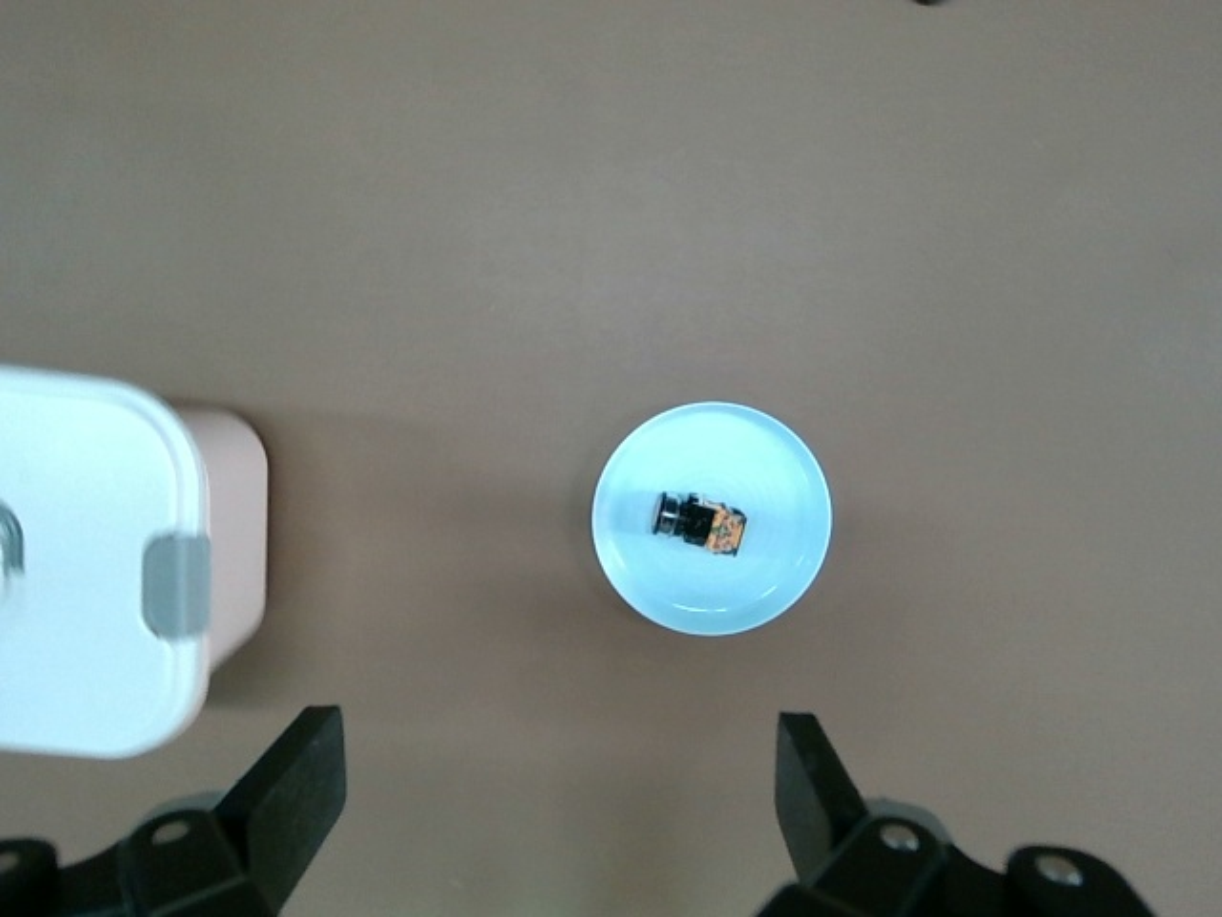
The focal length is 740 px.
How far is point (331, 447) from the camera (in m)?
0.592
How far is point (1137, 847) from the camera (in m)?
0.614
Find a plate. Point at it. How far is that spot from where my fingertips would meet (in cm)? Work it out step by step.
Where the fingertips would meet: at (566, 730), depth ≈ 16.4 cm
Plate: at (728, 453), depth ≈ 57.7 cm
Ahead = object depth − fingertip depth = 57.7 − 16.4 = 41.3 cm
Right of the fingertips ≈ 9.9 cm
Down from the fingertips ≈ -6.6 cm
Distance = √(ahead² + right² + down²) = √(41.3² + 9.9² + (-6.6)²) = 43.0 cm
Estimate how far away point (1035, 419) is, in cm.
56.9
